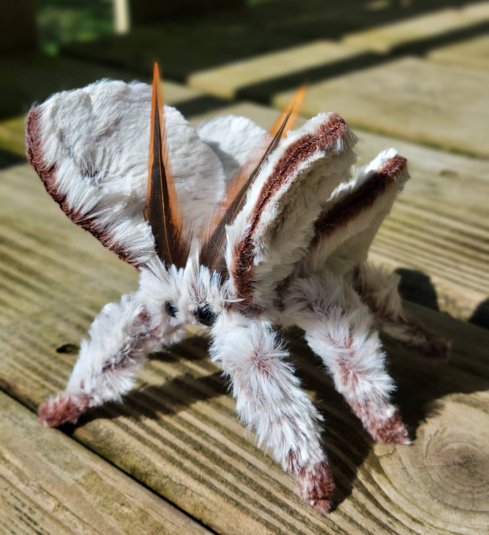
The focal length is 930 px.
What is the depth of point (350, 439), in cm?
34.3
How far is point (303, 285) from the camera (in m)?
0.332
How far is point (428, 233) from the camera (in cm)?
47.1
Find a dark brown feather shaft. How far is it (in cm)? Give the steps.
Pixel: (163, 192)
Opposite edges: (155, 64), (171, 263)
Size in the image = √((171 − 155)² + (263 − 64)²) = 200 px
True size ≈ 6.9 cm
Depth = focal length × true size ÷ size in the image = 930 × 6.9 ÷ 200 = 32.1 cm
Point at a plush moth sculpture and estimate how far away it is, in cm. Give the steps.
Pixel: (232, 257)
Opposite edges: (59, 93), (408, 440)
Size in the image = √((408 − 59)² + (440 − 93)²) = 492 px
True size ≈ 17.2 cm
Depth = focal length × true size ÷ size in the image = 930 × 17.2 ÷ 492 = 32.5 cm
